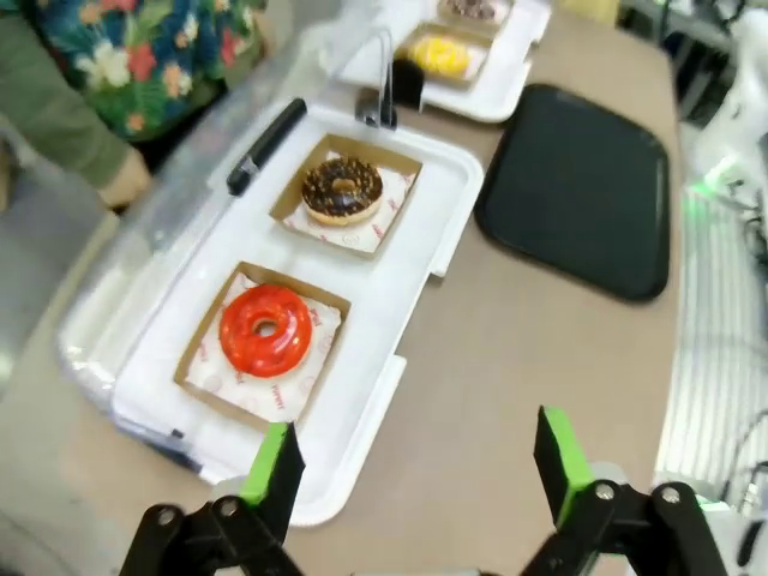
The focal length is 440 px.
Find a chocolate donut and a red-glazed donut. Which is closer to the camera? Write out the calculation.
Chocolate donut: at (342, 189), depth ≈ 48.6 cm
Red-glazed donut: at (265, 357), depth ≈ 38.7 cm
Depths: 38.7 < 48.6
Answer: red-glazed donut
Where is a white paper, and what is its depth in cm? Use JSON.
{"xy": [276, 399], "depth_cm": 40.2}
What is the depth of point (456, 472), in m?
0.380
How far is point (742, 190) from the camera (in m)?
0.692
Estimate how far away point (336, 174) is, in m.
0.487
